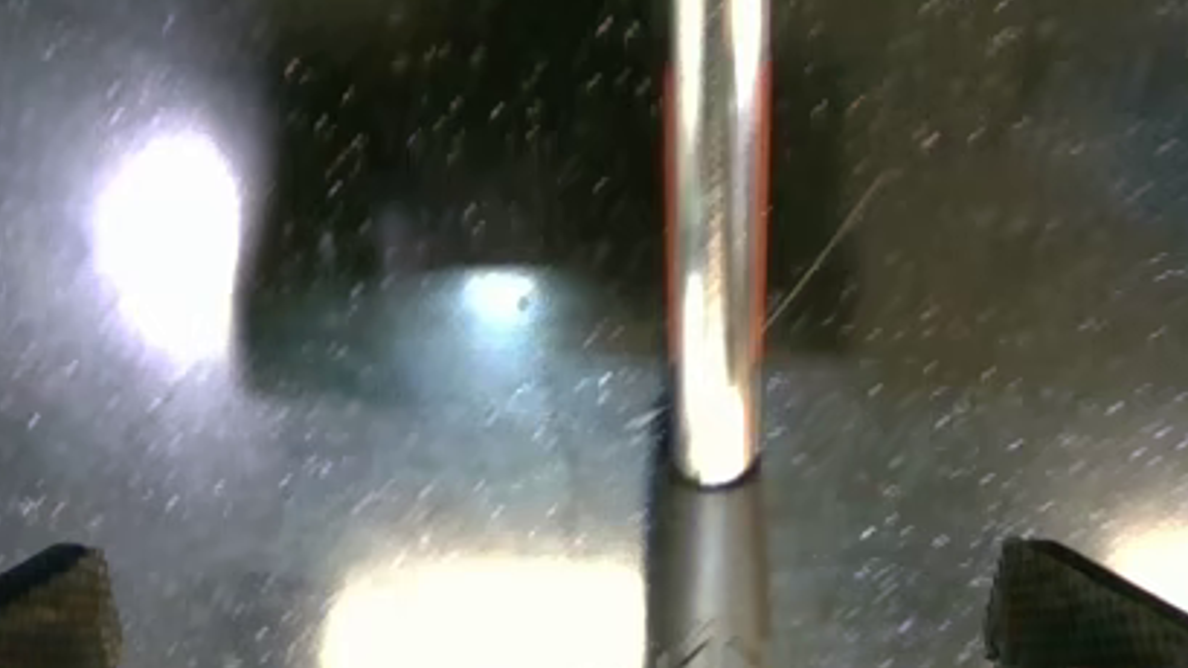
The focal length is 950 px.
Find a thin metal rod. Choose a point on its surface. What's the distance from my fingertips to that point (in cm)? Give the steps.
Where the fingertips would meet: pixel (554, 560), depth ~ 9.9 cm
Thin metal rod: pixel (704, 198), depth ~ 11.0 cm
Forward = object depth - fingertip depth = 11.0 - 9.9 = 1.1 cm
Right of the fingertips ~ 1.7 cm
Down from the fingertips ~ -3.8 cm
Total distance = sqrt(forward**2 + right**2 + down**2) = sqrt(1.1**2 + 1.7**2 + (-3.8)**2) = 4.3 cm
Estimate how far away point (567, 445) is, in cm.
12.7
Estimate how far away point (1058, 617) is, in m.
0.086
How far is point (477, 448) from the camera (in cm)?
12.7
